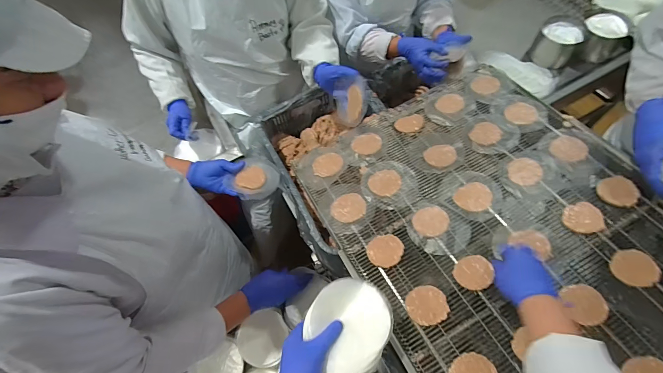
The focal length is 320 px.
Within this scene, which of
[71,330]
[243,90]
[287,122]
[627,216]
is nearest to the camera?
[71,330]

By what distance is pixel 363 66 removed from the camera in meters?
1.014

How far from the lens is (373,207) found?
2.275 feet

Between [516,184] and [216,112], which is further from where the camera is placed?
[216,112]

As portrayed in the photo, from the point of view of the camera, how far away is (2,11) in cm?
28.4

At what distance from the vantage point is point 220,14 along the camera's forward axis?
79.5 cm

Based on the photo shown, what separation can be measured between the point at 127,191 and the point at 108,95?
99.8 centimetres

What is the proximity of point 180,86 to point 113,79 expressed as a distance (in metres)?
0.569

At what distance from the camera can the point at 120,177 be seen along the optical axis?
516 mm

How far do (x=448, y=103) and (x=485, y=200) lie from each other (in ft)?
0.932

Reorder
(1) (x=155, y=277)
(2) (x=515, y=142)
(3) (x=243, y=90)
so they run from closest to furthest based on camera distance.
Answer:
(1) (x=155, y=277), (2) (x=515, y=142), (3) (x=243, y=90)

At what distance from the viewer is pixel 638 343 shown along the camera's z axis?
0.506m

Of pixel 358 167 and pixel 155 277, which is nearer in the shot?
pixel 155 277

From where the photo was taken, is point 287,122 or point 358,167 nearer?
point 358,167

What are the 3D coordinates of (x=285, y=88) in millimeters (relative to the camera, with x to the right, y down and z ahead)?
(-143, -303, 1005)

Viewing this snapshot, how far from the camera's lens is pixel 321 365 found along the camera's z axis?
1.520ft

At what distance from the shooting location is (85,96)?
3.929ft

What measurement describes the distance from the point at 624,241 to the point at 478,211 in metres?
0.253

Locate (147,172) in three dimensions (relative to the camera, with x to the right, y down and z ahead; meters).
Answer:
(-0.324, -0.024, 0.570)

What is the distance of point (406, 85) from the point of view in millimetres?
1220

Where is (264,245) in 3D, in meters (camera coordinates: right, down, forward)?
(-0.255, 0.225, 1.239)

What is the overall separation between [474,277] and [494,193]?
18.9 centimetres

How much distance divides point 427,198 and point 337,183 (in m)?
0.200
